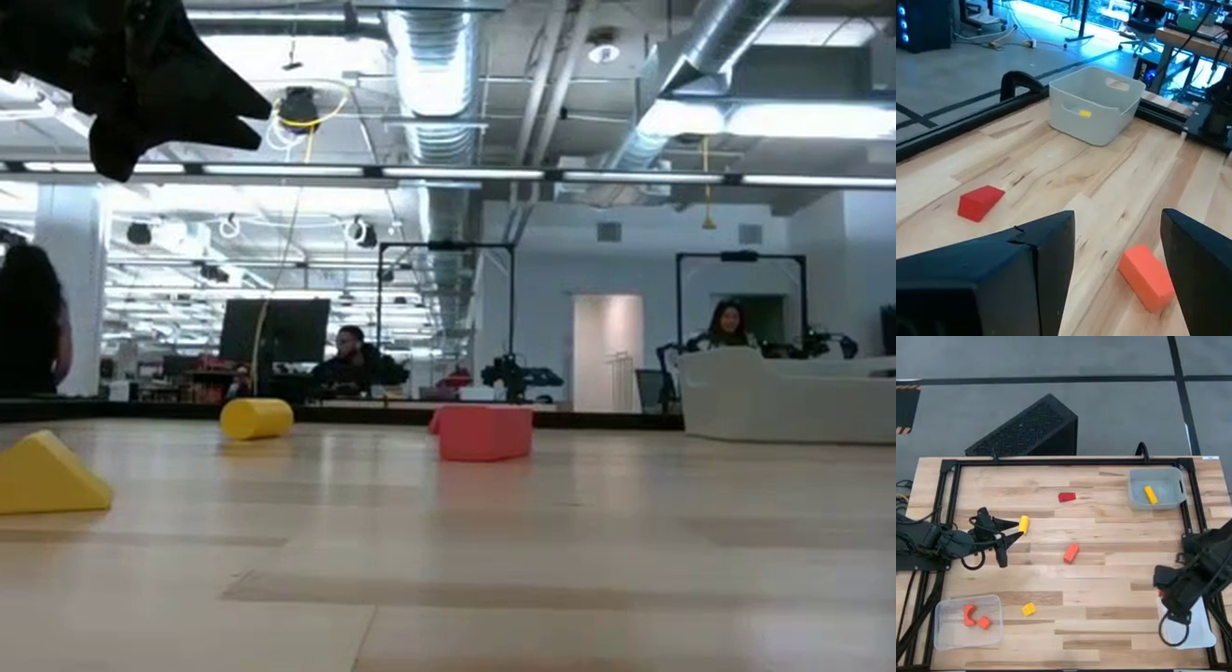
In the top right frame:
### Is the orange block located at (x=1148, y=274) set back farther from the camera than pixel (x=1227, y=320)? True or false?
true

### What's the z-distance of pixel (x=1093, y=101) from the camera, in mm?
697

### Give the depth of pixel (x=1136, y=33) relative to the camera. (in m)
3.697

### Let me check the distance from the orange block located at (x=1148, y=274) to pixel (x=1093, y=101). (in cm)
47.5

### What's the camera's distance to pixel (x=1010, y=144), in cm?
51.8

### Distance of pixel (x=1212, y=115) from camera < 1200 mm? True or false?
true

